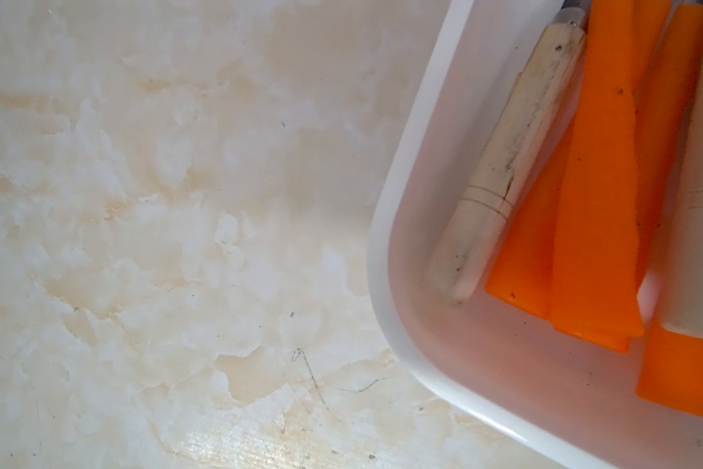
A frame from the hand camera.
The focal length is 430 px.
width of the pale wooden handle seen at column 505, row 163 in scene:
2.1 cm
